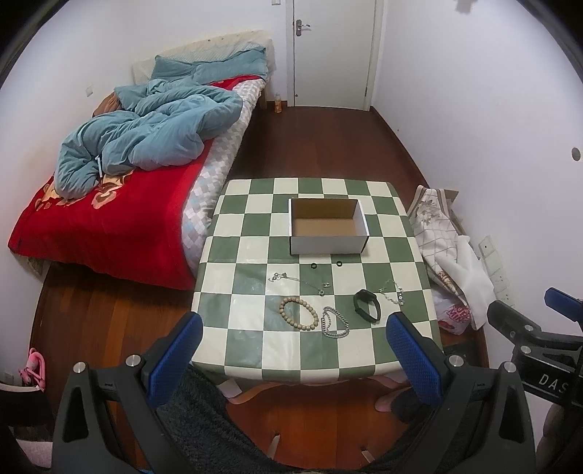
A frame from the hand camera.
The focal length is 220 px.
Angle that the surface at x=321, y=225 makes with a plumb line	89°
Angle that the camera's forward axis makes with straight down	37°
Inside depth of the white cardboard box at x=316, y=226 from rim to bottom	2.7 inches
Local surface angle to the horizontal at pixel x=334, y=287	0°
